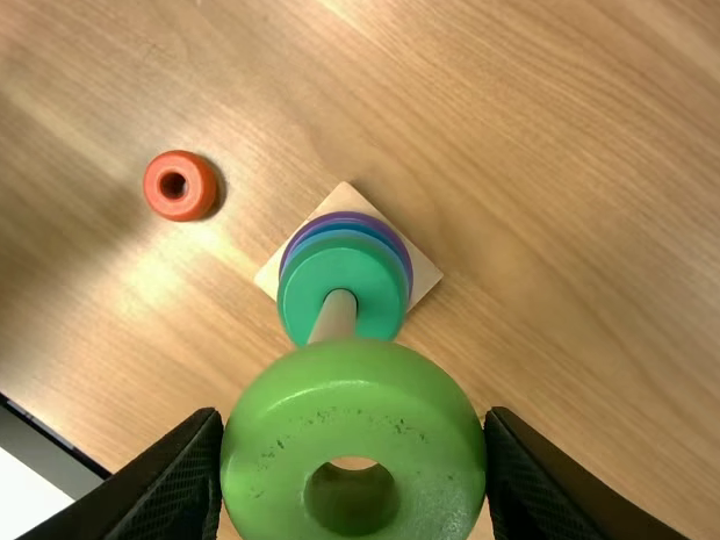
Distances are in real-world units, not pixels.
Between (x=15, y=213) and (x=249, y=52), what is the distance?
18.9 centimetres

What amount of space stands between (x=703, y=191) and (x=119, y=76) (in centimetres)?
37.7

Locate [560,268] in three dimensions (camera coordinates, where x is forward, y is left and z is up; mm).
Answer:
(293, -130, 1)

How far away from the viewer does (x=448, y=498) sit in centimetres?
8.3

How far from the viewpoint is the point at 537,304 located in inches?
11.68

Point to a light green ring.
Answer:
(274, 454)

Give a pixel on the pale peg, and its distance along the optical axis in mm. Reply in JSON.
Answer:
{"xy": [333, 316], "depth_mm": 162}

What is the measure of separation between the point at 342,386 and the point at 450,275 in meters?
0.226

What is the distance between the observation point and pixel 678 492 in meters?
0.313

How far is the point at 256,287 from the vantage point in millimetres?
298

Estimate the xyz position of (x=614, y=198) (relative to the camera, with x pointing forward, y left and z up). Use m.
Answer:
(0.286, -0.161, 0.046)

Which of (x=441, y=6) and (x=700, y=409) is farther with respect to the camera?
(x=700, y=409)

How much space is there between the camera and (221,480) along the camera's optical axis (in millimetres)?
84

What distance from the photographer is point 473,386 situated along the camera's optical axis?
30.5 centimetres

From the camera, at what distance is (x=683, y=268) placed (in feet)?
0.956

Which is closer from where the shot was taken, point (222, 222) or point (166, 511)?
point (166, 511)

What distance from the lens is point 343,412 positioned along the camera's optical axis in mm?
79

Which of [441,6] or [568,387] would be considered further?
[568,387]

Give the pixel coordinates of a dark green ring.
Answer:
(308, 295)

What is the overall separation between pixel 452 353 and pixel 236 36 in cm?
24.5
